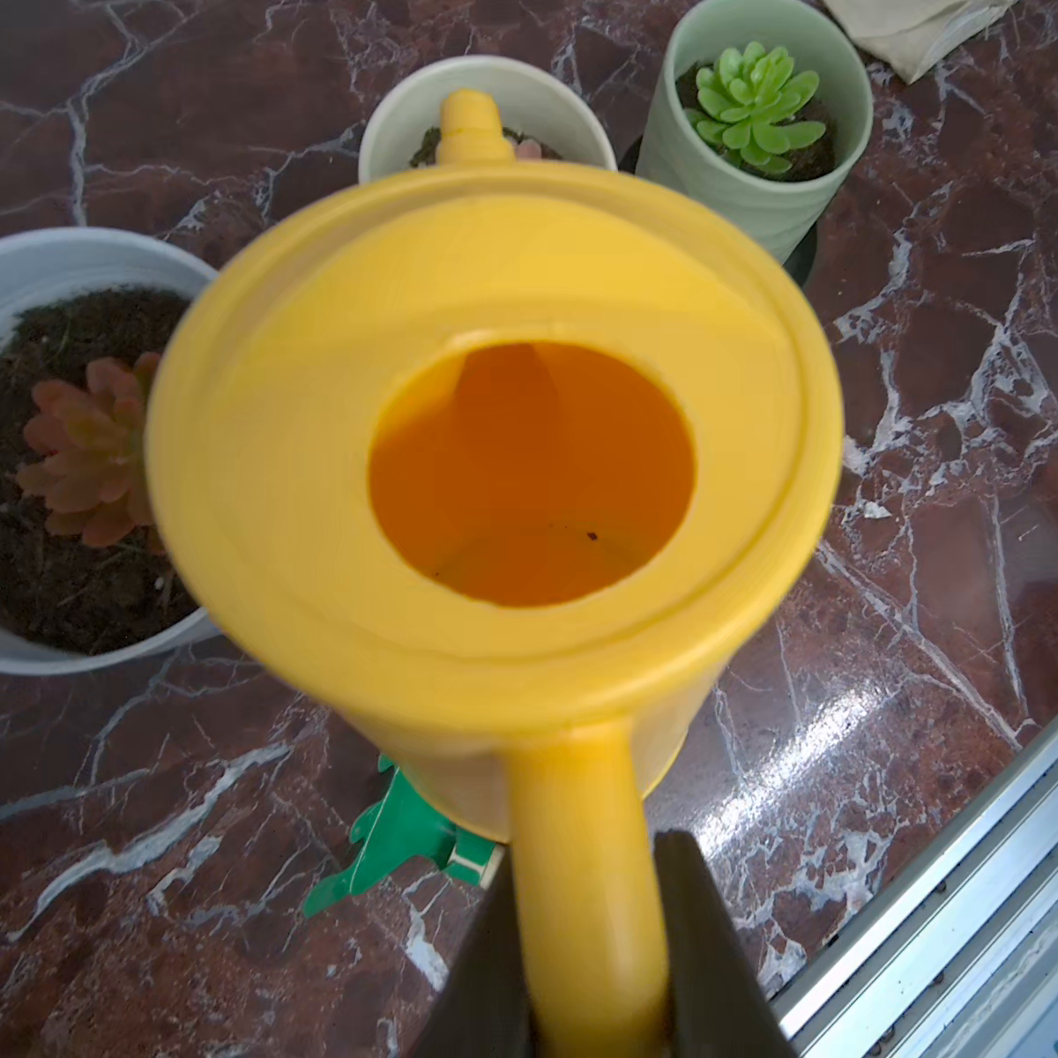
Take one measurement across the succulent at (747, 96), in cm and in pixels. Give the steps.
Physical size ~ 5.8 cm
Opposite edges: (710, 66), (806, 145)
Size in pixels = sqrt((806 - 710)**2 + (145 - 66)**2) = 124 px
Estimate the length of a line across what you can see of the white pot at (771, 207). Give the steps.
Physical size ~ 10.3 cm
Opposite edges: (665, 55), (852, 167)
Size in pixels = sqrt((852 - 665)**2 + (167 - 55)**2) = 218 px
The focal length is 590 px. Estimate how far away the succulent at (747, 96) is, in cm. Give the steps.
Depth = focal length * physical size / size in pixels = 590 * 5.8 / 124 = 27.6 cm
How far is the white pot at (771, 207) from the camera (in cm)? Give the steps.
Depth = focal length * physical size / size in pixels = 590 * 10.3 / 218 = 27.9 cm
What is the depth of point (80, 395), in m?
0.194
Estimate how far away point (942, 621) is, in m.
0.343
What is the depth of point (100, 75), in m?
0.325
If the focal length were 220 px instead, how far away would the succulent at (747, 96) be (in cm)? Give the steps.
Depth = focal length * physical size / size in pixels = 220 * 5.8 / 124 = 10.3 cm
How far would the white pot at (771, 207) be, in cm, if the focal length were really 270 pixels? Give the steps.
Depth = focal length * physical size / size in pixels = 270 * 10.3 / 218 = 12.8 cm
